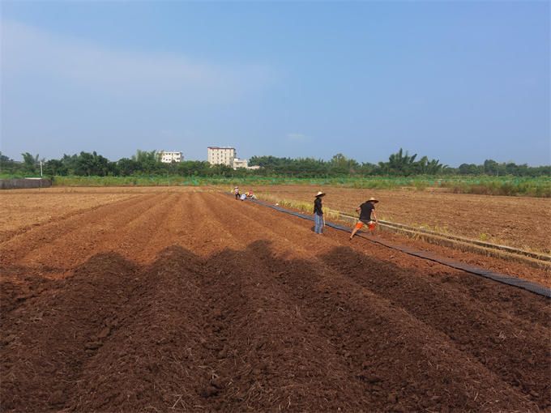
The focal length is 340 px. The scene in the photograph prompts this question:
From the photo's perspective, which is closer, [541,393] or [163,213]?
[541,393]

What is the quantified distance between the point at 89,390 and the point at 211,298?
2.67 meters

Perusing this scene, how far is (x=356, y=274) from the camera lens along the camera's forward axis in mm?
6922

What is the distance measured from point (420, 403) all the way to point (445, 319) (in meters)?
1.93

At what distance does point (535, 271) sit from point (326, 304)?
451 cm

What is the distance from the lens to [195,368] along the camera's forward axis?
3.65 m

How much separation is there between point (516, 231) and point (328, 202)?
14.9 m

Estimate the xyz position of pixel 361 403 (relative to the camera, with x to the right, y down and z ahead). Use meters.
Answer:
(0.79, 1.81, 3.15)

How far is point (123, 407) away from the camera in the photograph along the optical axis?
2924 millimetres

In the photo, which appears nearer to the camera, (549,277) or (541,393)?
(541,393)

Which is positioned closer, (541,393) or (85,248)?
(541,393)

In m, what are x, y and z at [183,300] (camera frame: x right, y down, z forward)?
(-1.44, 1.48, 5.36)

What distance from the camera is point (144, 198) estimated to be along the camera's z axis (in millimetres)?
27484

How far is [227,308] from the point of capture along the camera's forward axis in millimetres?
5371

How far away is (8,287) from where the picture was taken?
5.93 meters

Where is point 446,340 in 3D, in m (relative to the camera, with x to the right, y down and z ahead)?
(2.09, 1.65, 4.21)

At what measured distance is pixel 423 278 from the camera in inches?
239

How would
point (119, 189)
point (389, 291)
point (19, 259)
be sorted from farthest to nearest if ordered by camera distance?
point (119, 189) → point (19, 259) → point (389, 291)

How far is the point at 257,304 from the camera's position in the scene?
5027 millimetres

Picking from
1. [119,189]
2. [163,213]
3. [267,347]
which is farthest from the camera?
[119,189]

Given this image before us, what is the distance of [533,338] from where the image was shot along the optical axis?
4.04 metres

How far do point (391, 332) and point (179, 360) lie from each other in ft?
8.26

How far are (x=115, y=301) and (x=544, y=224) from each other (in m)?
15.5
